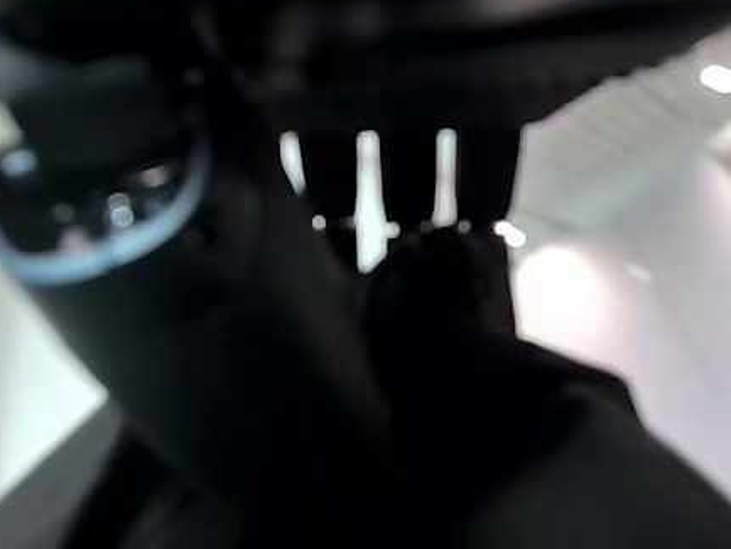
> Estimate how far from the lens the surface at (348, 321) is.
7.3 centimeters.
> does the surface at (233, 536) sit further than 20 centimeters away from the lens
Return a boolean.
False
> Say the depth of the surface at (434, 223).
12.3 centimeters.
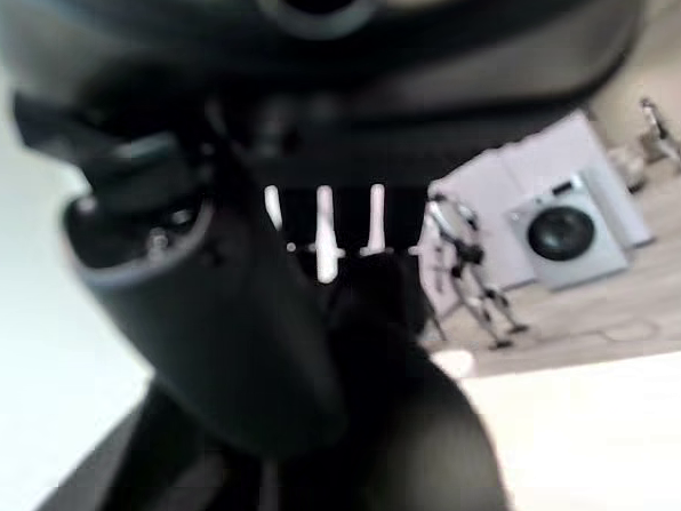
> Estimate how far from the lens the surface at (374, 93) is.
6.4 centimeters.
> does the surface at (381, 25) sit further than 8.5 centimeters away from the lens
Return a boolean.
False
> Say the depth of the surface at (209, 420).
8.1 centimeters.
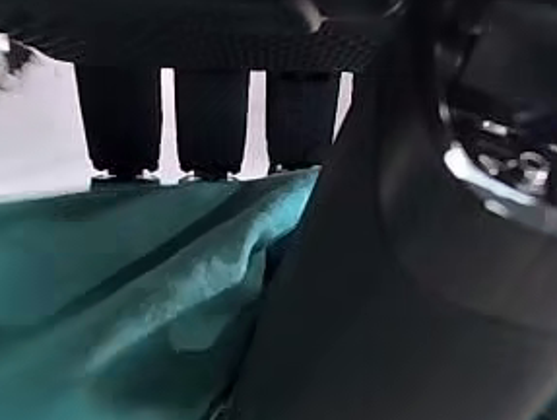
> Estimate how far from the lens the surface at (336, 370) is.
7.3 centimeters.
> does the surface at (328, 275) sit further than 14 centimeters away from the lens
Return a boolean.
False
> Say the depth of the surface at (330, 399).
7.5 centimeters.
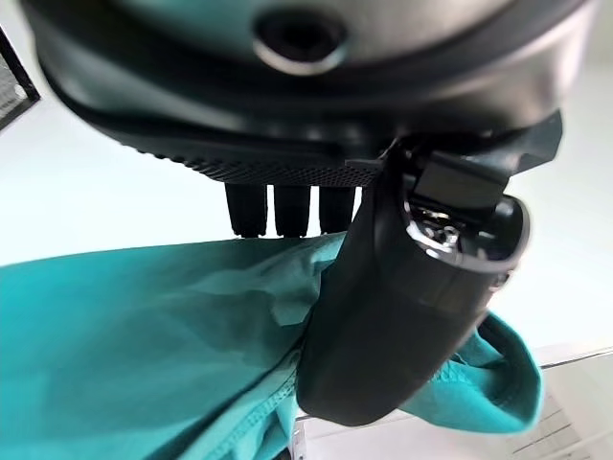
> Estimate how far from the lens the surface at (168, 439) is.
8.6 centimeters.
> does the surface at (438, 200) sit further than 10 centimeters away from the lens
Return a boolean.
False
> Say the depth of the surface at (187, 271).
11.3 centimeters.
